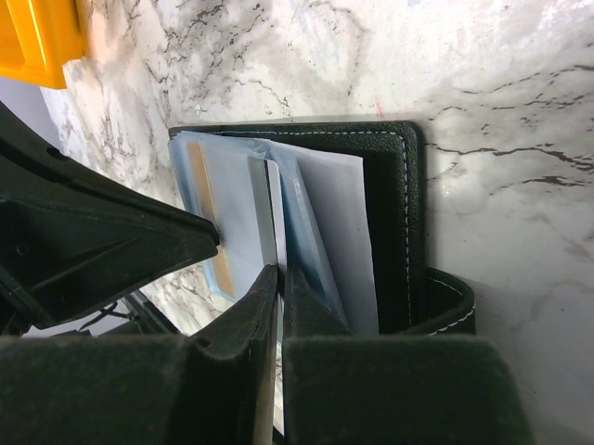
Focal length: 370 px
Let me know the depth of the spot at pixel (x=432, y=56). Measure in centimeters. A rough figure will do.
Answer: approximately 8 cm
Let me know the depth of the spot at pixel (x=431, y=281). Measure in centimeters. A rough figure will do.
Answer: approximately 10 cm
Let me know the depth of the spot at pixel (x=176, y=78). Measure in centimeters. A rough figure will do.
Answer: approximately 19 cm
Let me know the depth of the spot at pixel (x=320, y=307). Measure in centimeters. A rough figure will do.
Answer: approximately 10 cm
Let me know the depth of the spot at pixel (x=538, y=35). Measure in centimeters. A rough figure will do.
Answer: approximately 7 cm
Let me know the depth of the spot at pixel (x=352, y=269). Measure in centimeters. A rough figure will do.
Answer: approximately 11 cm
